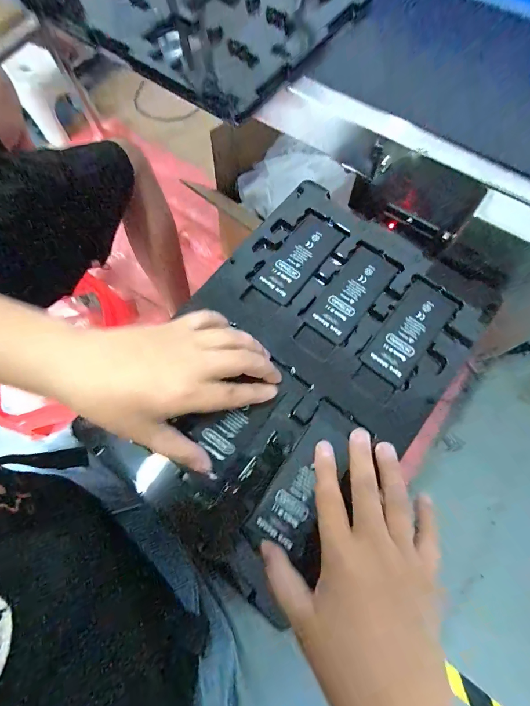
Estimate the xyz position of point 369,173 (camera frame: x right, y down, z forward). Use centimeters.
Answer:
(10.6, -18.3, 34.4)

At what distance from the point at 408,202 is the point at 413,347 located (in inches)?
6.10

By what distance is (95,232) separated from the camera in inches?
30.16

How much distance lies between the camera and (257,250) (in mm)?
331

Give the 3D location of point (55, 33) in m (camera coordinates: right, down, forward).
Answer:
(-0.672, -1.028, 1.086)

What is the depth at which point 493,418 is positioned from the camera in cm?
103.1

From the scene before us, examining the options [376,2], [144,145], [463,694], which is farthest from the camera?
[144,145]

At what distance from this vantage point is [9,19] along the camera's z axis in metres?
1.04

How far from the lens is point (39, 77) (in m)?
1.25

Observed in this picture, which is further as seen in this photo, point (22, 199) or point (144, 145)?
point (144, 145)

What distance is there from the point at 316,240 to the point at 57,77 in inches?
61.27

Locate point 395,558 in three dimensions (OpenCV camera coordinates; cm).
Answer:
(7.7, 12.2, 20.0)

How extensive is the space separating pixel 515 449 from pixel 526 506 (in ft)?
0.55

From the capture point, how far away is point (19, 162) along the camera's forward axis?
62.1 cm

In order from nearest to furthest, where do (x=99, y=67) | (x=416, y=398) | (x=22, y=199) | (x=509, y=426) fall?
(x=416, y=398) → (x=22, y=199) → (x=509, y=426) → (x=99, y=67)

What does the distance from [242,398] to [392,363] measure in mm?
136

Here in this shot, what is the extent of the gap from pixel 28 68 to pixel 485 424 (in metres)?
1.98

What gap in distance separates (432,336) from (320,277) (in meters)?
0.11

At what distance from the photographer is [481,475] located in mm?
1065

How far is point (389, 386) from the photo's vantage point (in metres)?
0.29

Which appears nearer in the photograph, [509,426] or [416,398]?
[416,398]

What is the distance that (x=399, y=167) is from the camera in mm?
318

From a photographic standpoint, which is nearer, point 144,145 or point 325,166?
point 325,166
